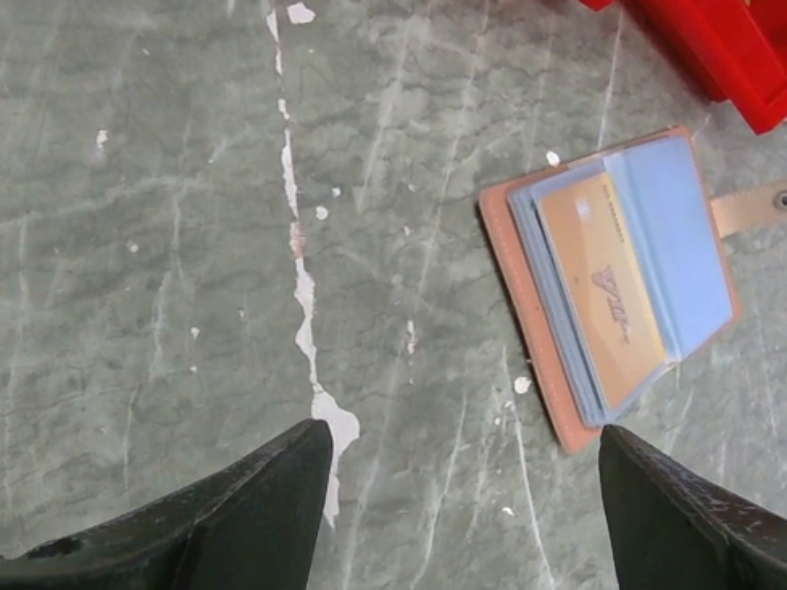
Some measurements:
Operator: Which way, and how far, should the hand shift sideways to be centered on the holder at pixel (547,331) in metres? No need to be exact.
Robot: right: 0.03
Operator: is the gripper right of the orange card at pixel (603,286)
Reply YES or NO.
Robot: NO
Operator: How far does the hand need to go straight ahead to be even with the orange card at pixel (603,286) in metres? No need to be exact. Leave out the unit.
Robot: 0.10
Operator: Given the gripper's current pointing direction, how far ahead of the fingertips is the holder at pixel (547,331) in metres? No need to be exact. Leave out the unit.
Robot: 0.08
